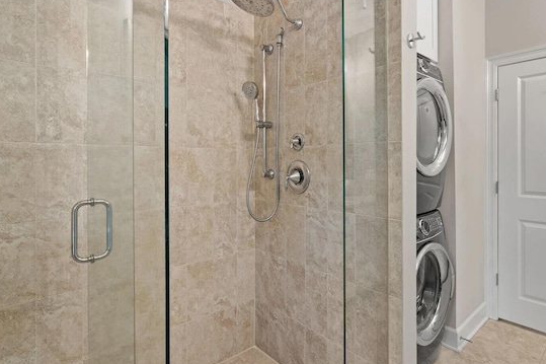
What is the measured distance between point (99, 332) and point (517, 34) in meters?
2.98

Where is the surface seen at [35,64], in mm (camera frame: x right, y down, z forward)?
(-868, -434, 1129)

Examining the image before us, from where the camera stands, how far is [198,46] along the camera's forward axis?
159 cm

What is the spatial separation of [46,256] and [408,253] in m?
1.42

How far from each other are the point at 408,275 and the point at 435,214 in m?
0.72

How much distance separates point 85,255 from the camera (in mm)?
1234

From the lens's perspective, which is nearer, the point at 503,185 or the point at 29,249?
the point at 29,249

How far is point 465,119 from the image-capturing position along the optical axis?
1.97m

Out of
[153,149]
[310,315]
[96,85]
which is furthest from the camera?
[310,315]

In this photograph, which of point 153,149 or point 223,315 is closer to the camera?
point 153,149

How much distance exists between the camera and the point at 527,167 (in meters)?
2.06

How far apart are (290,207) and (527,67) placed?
6.62 ft

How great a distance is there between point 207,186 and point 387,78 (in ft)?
3.47

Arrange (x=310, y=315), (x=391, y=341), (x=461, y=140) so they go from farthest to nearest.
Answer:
1. (x=461, y=140)
2. (x=310, y=315)
3. (x=391, y=341)

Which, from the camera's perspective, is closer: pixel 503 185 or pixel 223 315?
pixel 223 315

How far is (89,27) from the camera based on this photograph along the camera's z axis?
3.56ft

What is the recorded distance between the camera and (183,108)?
157 centimetres

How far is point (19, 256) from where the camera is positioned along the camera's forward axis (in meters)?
1.15

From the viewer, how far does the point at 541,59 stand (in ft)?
6.46

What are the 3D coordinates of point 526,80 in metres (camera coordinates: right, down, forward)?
(1.83, -0.73, 2.04)

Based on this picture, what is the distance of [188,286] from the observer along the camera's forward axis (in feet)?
5.36

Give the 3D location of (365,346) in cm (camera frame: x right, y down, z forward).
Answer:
(39, 69, 126)

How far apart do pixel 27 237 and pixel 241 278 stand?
3.47 ft
